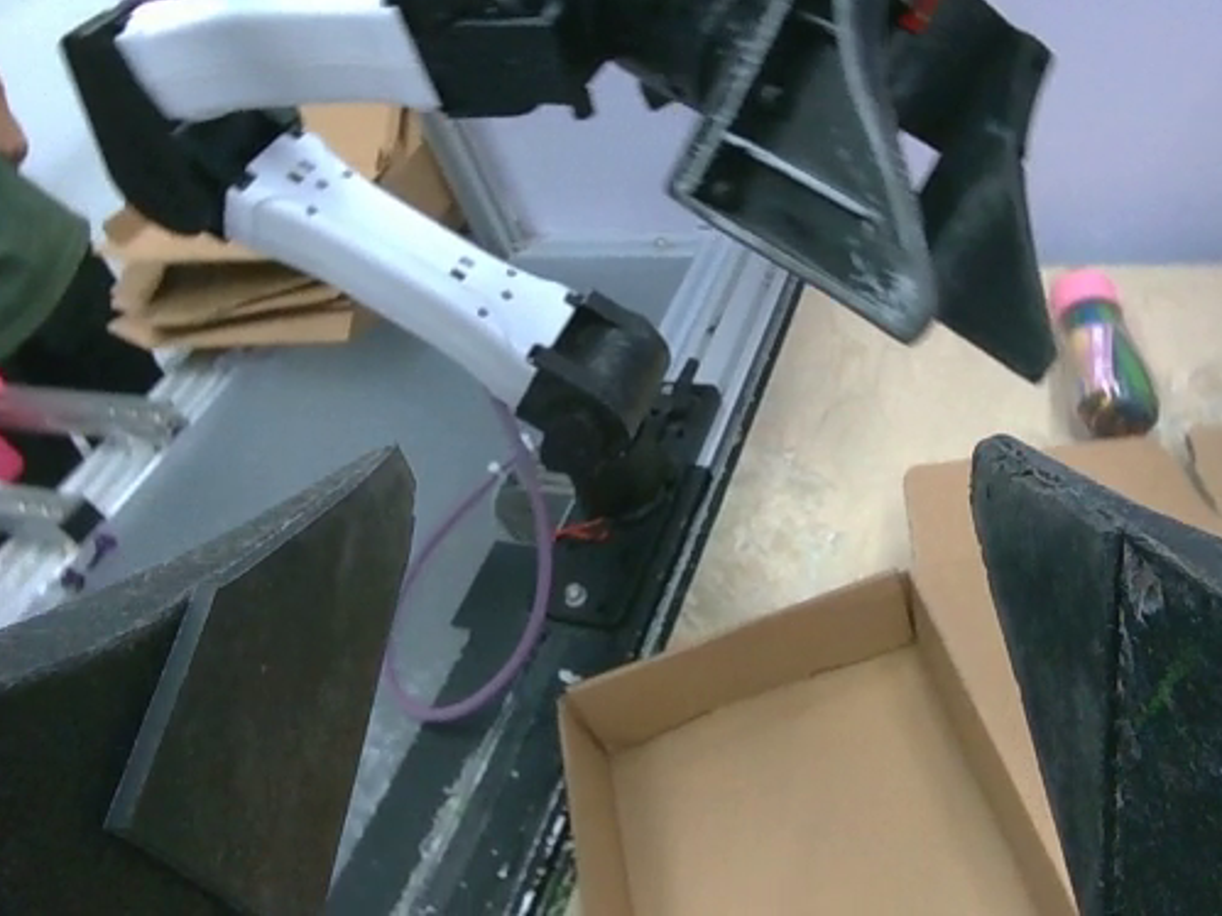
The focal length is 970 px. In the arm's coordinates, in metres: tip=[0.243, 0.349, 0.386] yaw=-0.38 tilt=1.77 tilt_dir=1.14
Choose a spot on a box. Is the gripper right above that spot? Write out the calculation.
Box: at (828, 758)
Spot straight below the gripper: below the picture
Gap right in the picture ≈ -0.030 m
Gap up in the picture ≈ 0.137 m
Picture right, in the arm's axes = (cos(yaw), sin(yaw)) = (cos(-0.38), sin(-0.38)) = (0.929, -0.371)
Picture up, in the arm's axes = (-sin(yaw), cos(yaw)) = (0.371, 0.929)
Move = gap right × picture right + gap up × picture up = -0.030 × (0.929, -0.371) + 0.137 × (0.371, 0.929) = (0.023, 0.138) m
Target = tip + move = (0.243, 0.349) + (0.023, 0.138) = (0.266, 0.487) m
Length of the move = √(0.023² + 0.138²) = 0.140 m
Lined up (within 0.02 m)? 0.140 ≥ 0.02, so no
